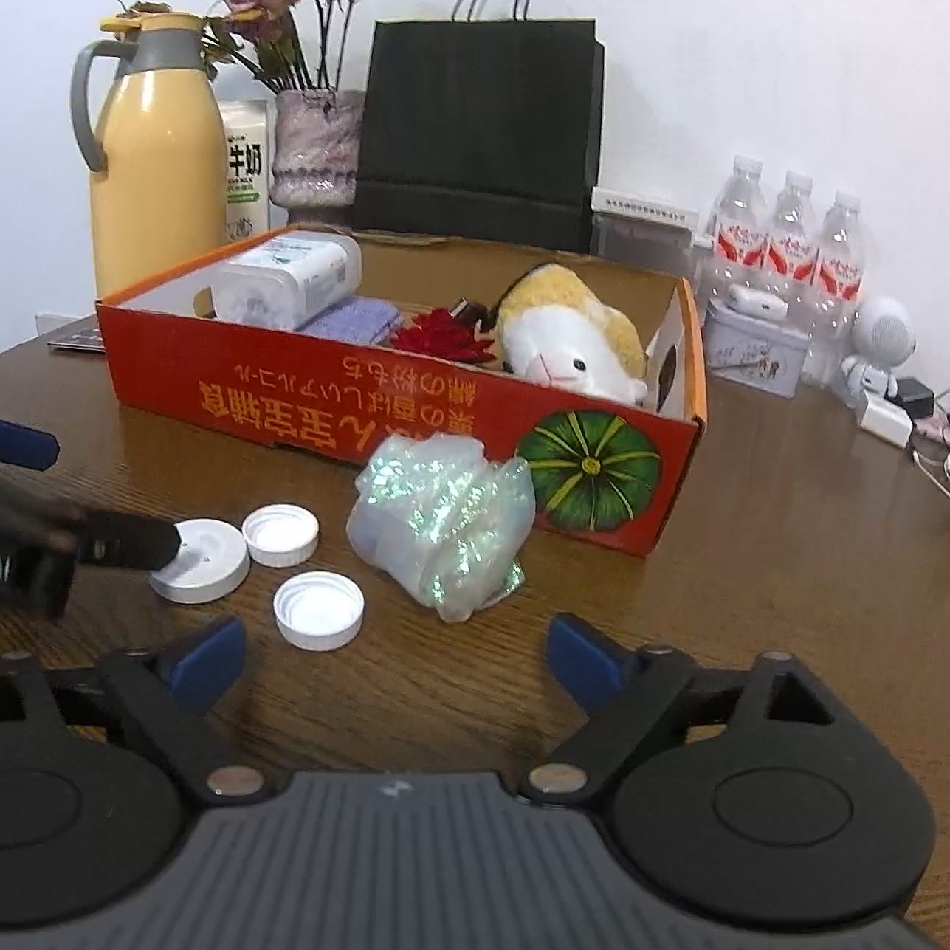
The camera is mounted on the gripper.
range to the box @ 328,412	249 mm
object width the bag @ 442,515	58 mm
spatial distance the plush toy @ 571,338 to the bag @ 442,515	134 mm
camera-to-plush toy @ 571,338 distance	249 mm
